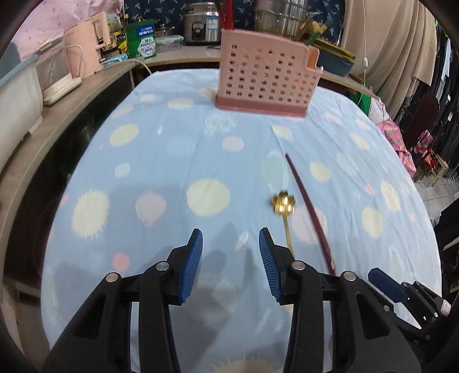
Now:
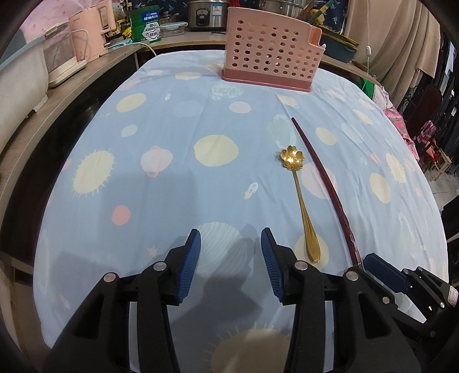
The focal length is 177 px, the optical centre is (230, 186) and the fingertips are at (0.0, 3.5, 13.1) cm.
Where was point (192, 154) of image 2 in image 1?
[185, 201]
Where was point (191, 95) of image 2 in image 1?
[184, 129]
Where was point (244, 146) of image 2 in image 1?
[236, 191]
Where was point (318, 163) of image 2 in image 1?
[310, 205]
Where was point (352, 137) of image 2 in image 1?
[346, 168]
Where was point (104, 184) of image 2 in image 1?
[102, 229]
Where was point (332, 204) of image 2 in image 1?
[321, 248]
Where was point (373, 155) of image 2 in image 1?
[367, 187]
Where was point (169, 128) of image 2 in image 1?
[162, 170]
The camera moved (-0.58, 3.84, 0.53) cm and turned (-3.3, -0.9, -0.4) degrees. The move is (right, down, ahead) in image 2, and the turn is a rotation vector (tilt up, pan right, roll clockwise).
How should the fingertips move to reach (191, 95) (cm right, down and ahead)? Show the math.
In image 1: (184, 129)
Lens distortion: too large to triangulate
Estimated depth ≈ 24.0 cm
Right of the camera ≈ -5.9 cm
Down from the camera ≈ -13.8 cm
Offset = (right, down, depth) - fingertips = (-5.9, -13.8, 24.0) - (0.0, 3.5, 13.1) = (-5.9, -17.3, 10.9) cm
Between the fingers? no
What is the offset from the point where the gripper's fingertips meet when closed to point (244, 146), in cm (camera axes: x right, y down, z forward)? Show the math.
In image 1: (236, 191)
Lens distortion: small
With the camera's turn undone = (236, 191) rotated by (3.3, 0.9, 0.4) degrees = (239, 181)
Parallax in y = 181 - 146 = 35 px
Pixels from centre = 181 - 186 = -5 px
Depth = (focal length * move down - pixels from centre * move ahead) / parallax = (177 * 3.84 - (-5) * 0.53) / 35 = (679.68 - (-2.65)) / 35 = 682.33 / 35 = 19.5 cm
Right of the camera = (x - centre x) * depth / focal length = (244 - 230) * 19.5 / 177 = 1.5 cm
Down from the camera = (y - centre y) * depth / focal length = (146 - 186) * 19.5 / 177 = -4.4 cm
Offset = (right, down, depth) - fingertips = (1.5, -4.4, 19.5) - (0.0, 3.5, 13.1) = (1.5, -7.9, 6.4) cm
Between the fingers? no
